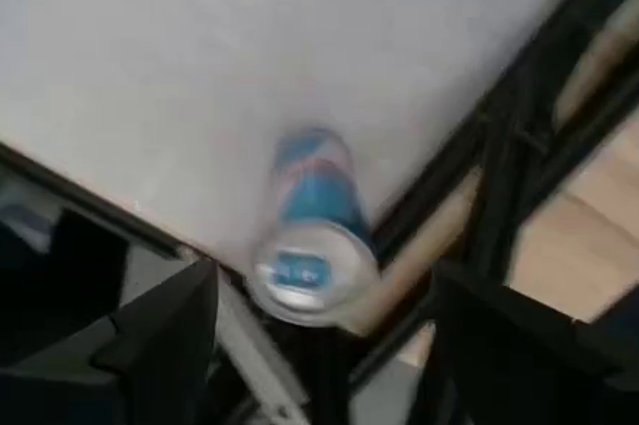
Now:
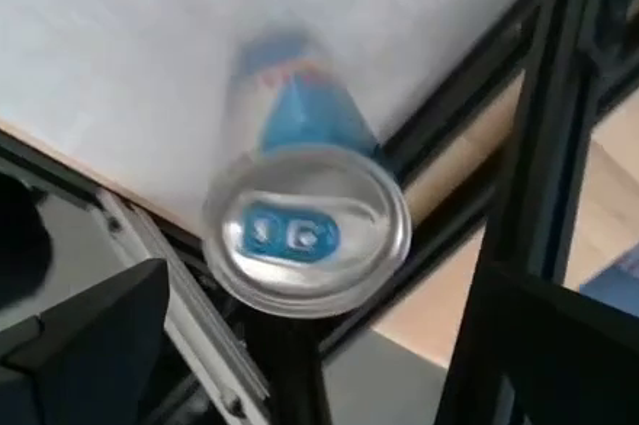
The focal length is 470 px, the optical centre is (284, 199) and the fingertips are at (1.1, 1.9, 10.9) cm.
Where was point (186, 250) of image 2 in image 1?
[241, 290]
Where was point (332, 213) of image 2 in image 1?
[326, 259]
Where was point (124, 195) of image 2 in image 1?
[198, 249]
